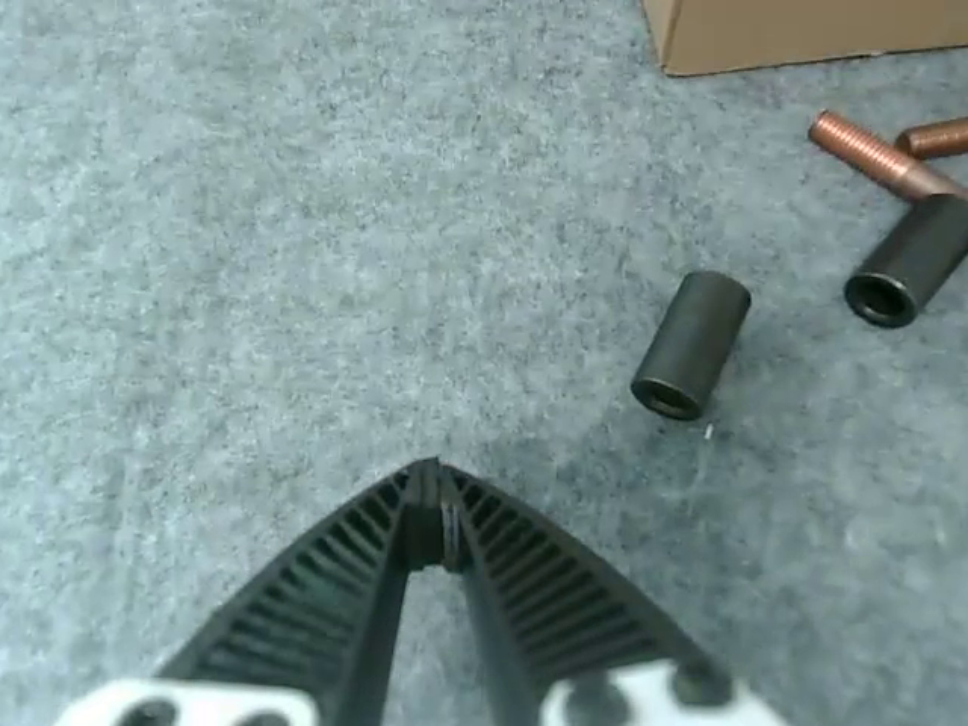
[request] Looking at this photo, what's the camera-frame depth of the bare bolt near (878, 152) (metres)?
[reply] 0.190 metres
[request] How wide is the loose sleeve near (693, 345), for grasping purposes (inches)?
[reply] 0.7 inches
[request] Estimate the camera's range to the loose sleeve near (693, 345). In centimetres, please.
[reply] 16.1 centimetres
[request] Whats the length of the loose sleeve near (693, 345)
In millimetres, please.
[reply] 37 millimetres
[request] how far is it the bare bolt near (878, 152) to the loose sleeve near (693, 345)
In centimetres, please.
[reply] 8.6 centimetres
